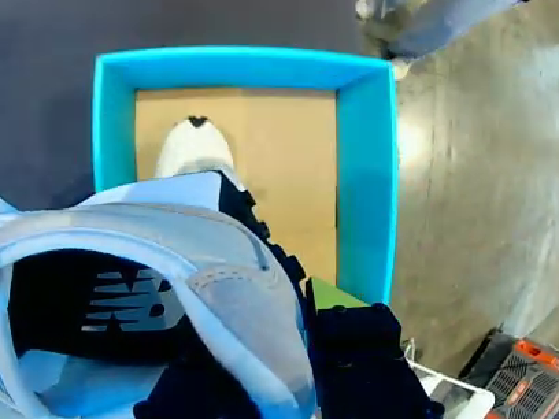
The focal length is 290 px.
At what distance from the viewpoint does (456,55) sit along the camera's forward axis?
1.341 m

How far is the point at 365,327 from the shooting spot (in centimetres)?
8.4

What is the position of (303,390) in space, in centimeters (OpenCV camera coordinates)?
(0.6, 5.1, 6.8)

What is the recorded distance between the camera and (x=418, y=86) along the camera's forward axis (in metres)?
1.316

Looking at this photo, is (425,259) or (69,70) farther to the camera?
(425,259)

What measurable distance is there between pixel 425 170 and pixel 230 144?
137.1 centimetres

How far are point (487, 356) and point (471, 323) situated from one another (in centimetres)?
56.6

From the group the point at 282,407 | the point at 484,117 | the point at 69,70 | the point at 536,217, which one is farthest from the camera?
the point at 536,217

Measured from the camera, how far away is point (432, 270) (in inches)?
62.94

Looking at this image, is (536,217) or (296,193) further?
(536,217)

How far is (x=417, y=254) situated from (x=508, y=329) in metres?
2.205

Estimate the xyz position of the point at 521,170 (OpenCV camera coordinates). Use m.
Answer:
(1.974, -0.245, 1.736)

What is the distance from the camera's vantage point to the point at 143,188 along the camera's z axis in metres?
0.125

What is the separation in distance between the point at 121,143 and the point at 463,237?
196.5 cm

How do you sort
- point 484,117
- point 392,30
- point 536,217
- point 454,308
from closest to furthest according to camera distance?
point 392,30, point 484,117, point 454,308, point 536,217

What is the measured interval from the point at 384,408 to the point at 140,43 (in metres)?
0.433

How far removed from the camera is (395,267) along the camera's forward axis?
4.930 ft

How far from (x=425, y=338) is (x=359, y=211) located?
1.916 m

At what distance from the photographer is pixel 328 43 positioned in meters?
0.380

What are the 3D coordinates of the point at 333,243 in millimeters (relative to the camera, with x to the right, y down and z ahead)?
(84, 53, 443)

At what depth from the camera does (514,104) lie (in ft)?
5.184

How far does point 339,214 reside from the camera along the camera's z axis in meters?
0.424

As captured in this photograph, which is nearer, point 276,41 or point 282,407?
point 282,407
